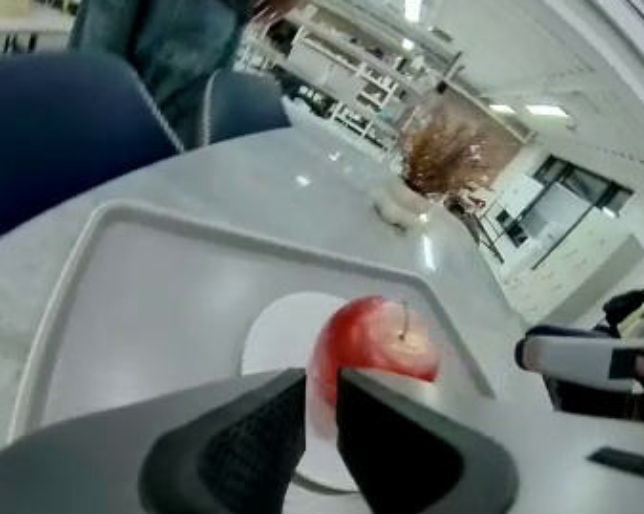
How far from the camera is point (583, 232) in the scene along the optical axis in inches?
116.94

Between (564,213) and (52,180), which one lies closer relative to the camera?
(52,180)

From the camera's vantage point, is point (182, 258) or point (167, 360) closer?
point (167, 360)

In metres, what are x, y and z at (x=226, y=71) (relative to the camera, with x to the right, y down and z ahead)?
(-0.198, -0.380, 0.509)

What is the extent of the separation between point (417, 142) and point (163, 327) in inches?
18.80

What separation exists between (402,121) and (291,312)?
2.548m

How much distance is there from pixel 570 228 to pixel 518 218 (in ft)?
4.264

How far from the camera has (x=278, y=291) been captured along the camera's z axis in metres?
0.263

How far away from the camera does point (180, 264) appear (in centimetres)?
22.3

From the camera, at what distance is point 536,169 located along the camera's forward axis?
4.652 m

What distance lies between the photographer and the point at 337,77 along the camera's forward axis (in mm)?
2100

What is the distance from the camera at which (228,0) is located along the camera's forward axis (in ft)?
1.354

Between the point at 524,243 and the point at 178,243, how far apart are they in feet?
16.747

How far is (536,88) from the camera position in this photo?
3005mm

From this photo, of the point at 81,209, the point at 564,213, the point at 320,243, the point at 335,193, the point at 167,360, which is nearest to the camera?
the point at 167,360

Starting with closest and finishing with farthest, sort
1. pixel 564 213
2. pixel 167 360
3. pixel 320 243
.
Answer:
pixel 167 360, pixel 320 243, pixel 564 213

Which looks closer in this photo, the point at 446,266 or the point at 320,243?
the point at 320,243

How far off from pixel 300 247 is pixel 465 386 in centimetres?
24.1

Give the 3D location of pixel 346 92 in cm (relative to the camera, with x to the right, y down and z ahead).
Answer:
(20.9, -136.0, 216.3)

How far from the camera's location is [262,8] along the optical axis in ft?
1.699

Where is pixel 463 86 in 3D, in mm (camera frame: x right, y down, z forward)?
(2664, -3146, 4546)

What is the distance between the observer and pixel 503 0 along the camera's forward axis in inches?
74.12

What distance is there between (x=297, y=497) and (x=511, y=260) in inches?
198.61
